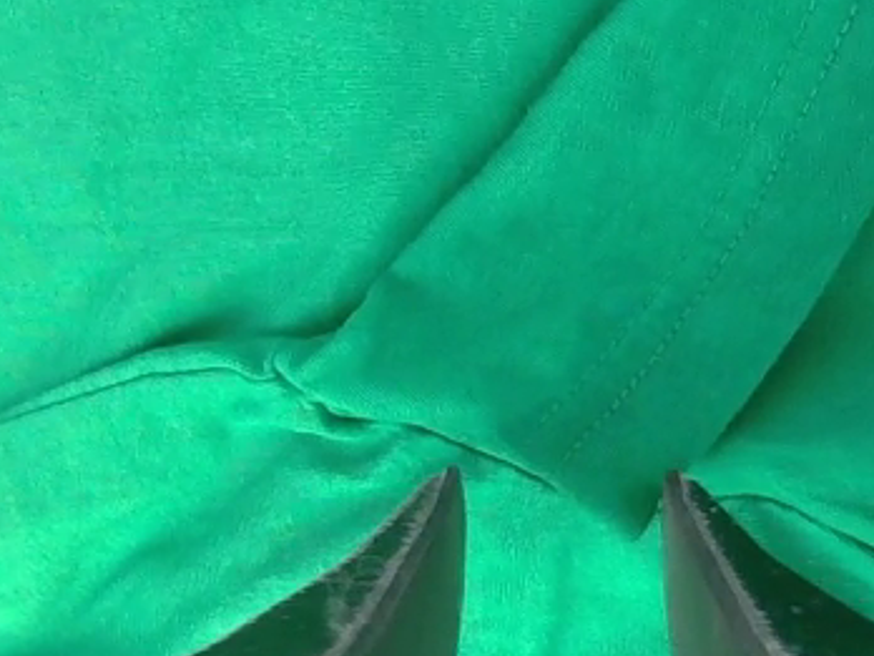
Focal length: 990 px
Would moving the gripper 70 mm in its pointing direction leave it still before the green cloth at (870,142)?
No.
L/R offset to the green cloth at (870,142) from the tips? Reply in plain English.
About 46 mm right.
